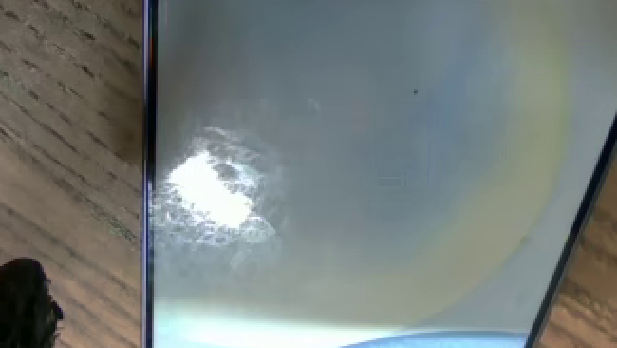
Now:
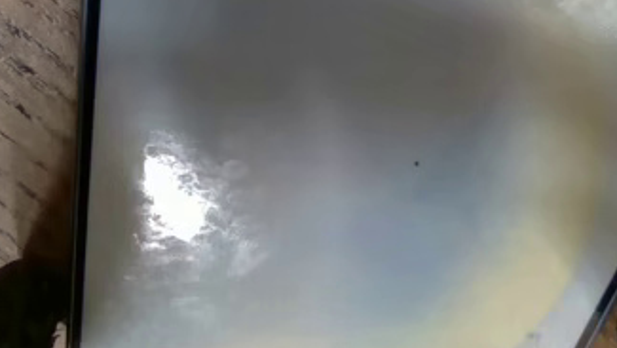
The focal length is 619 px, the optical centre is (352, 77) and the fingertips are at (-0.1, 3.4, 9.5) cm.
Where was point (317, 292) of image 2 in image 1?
[343, 214]
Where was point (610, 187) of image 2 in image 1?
[576, 106]
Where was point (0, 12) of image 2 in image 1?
out of view
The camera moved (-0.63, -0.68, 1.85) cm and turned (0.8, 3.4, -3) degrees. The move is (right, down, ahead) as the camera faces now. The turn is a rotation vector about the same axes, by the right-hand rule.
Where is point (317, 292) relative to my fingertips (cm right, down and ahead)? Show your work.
Same point in image 1: (343, 214)
Lens distortion: small
Without the rotation = (343, 214) rotated by (-0.8, -3.4, 3) degrees = (299, 222)
Disparity in y = 222 - 292 = -70 px
Pixels from centre = 222 - 77 = 145 px
Depth = (focal length * move down - pixels from centre * move ahead) / disparity = (619 * (-0.68) - 145 * 1.85) / (-70) = (-420.92 - 268.25) / (-70) = -689.17 / (-70) = 9.8 cm
Right of the camera = (x - centre x) * depth / focal length = (317 - 352) * 9.8 / 619 = -0.6 cm
Down from the camera = (y - centre y) * depth / focal length = (292 - 77) * 9.8 / 619 = 3.4 cm
Offset = (right, down, depth) - fingertips = (-0.6, 3.4, 9.8) - (-0.1, 3.4, 9.5) = (-0.5, 0.0, 0.3) cm
Would the fingertips close on that exact spot? yes
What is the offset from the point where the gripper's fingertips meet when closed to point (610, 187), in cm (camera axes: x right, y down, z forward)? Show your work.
Same point in image 1: (576, 106)
Lens distortion: small
Without the rotation = (576, 106) rotated by (-0.8, -3.4, 3) degrees = (533, 125)
Disparity in x = 533 - 610 = -77 px
Pixels from centre = 533 - 352 = 181 px
Depth = (focal length * move right - pixels from centre * move ahead) / disparity = (619 * (-0.63) - 181 * 1.85) / (-77) = (-389.97 - 334.85) / (-77) = -724.82 / (-77) = 9.4 cm
Right of the camera = (x - centre x) * depth / focal length = (610 - 352) * 9.4 / 619 = 3.9 cm
Down from the camera = (y - centre y) * depth / focal length = (187 - 77) * 9.4 / 619 = 1.7 cm
Offset = (right, down, depth) - fingertips = (3.9, 1.7, 9.4) - (-0.1, 3.4, 9.5) = (4.0, -1.7, -0.1) cm
Would the fingertips close on that exact spot? maybe
